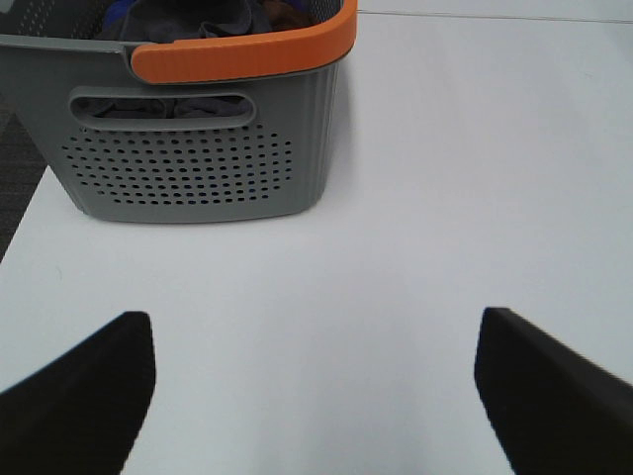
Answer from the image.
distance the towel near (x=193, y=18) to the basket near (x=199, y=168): 217 mm
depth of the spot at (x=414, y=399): 350 mm
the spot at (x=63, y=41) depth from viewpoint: 284 mm
